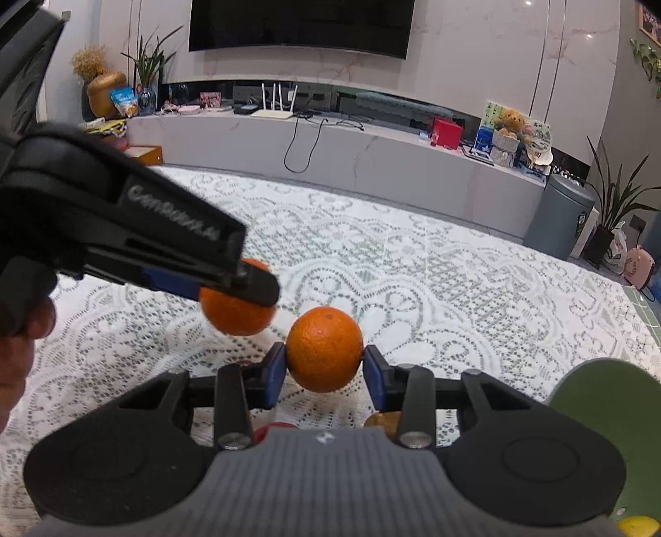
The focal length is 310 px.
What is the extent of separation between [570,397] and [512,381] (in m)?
0.086

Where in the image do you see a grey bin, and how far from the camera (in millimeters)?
(557, 219), 1034 millimeters

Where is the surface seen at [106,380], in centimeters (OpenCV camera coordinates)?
(-15.1, 7.0, 16.5)

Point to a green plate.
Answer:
[611,413]

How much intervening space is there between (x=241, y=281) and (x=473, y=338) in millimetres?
197

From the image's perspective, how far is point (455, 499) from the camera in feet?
0.123

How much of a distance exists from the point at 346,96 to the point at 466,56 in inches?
26.85

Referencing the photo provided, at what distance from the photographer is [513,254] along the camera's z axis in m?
0.358

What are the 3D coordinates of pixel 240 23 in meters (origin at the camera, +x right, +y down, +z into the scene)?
(-0.447, -1.339, 1.165)

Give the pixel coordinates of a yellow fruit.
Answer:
(637, 527)

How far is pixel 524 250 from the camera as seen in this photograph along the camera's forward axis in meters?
0.373

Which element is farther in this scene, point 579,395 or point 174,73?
point 174,73

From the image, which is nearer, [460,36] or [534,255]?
[534,255]

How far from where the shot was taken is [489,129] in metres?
1.277

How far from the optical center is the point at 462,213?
4.497ft

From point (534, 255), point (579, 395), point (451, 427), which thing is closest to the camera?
point (579, 395)

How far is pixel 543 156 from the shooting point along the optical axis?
120.7cm

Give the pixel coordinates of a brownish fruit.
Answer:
[382,419]

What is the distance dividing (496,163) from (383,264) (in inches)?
53.53

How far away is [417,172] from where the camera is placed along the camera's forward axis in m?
1.321

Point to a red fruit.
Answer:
[261, 434]

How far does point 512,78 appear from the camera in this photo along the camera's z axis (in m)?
1.099
